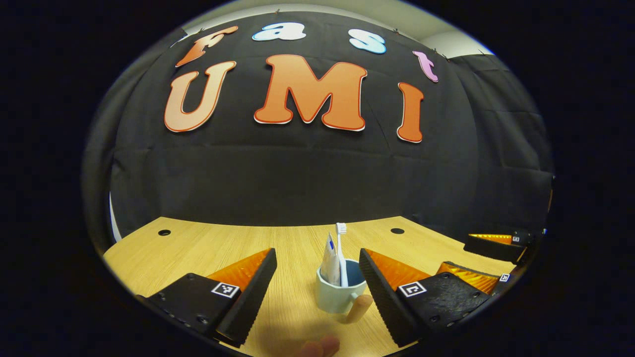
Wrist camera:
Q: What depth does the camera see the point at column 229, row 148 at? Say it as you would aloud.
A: Forty-four centimetres
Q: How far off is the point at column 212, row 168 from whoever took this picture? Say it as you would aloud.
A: Forty-four centimetres
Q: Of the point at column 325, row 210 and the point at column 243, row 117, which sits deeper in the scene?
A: The point at column 325, row 210
